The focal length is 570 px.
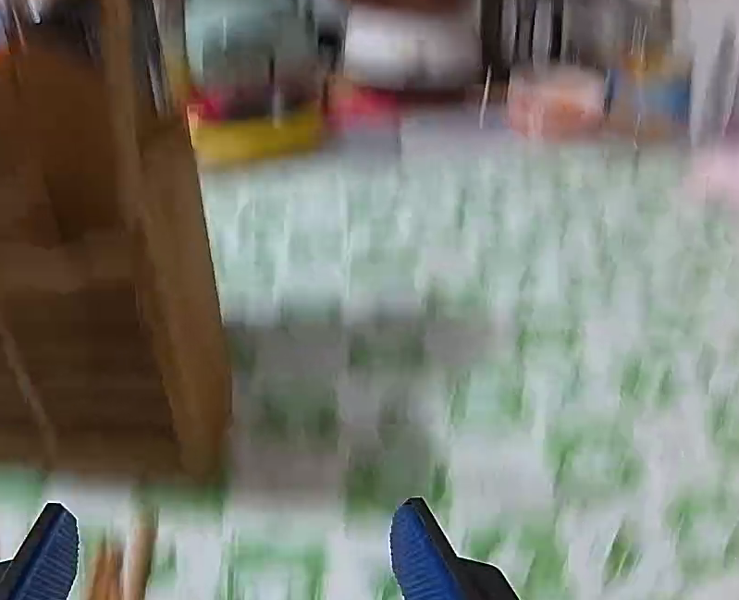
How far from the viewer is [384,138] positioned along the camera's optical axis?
2.175 ft

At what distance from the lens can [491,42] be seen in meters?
0.840

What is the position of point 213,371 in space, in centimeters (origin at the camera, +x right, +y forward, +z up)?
(-6.9, 24.5, -3.1)

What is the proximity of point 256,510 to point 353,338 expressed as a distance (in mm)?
126

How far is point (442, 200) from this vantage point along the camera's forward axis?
48.7 centimetres

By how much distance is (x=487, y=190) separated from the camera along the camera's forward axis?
1.635 feet

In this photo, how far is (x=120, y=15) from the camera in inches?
6.12

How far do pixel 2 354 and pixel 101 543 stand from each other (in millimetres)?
92

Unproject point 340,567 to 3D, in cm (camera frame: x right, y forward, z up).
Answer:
(-0.8, 20.0, -10.1)

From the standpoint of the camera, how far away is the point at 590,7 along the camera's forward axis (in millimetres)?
741

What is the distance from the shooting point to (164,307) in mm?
191

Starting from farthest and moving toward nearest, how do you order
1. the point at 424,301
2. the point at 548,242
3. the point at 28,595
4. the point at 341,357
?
1. the point at 548,242
2. the point at 424,301
3. the point at 341,357
4. the point at 28,595

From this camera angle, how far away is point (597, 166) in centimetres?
54.4

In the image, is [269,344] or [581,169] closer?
[269,344]

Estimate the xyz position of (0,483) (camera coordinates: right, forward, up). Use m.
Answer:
(-0.181, 0.228, -0.090)

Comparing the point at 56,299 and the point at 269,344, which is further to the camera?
the point at 269,344

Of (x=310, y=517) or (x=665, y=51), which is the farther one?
(x=665, y=51)

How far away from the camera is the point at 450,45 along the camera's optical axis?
2.624 feet

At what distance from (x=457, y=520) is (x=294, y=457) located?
3.16 inches

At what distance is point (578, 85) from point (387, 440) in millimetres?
552

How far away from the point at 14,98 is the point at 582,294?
335 mm

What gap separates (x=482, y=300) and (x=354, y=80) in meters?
0.636

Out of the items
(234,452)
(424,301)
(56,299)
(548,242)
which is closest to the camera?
(56,299)
